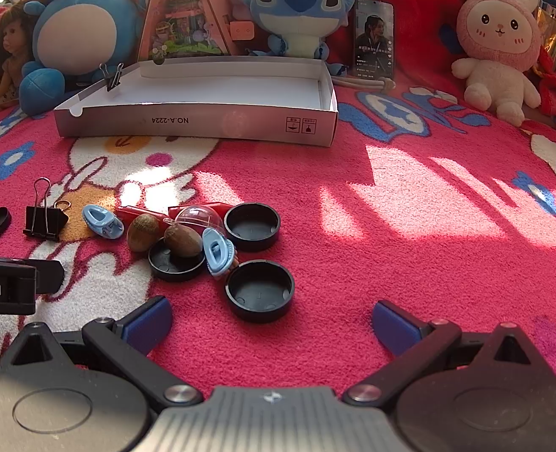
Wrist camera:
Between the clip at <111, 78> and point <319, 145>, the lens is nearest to point <319, 145>.
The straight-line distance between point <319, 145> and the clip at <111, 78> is 31 centimetres.
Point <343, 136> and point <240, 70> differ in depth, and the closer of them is point <343, 136>.
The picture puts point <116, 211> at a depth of 19 centimetres.
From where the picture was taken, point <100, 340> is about 7 centimetres away.
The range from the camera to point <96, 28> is 37 centimetres.
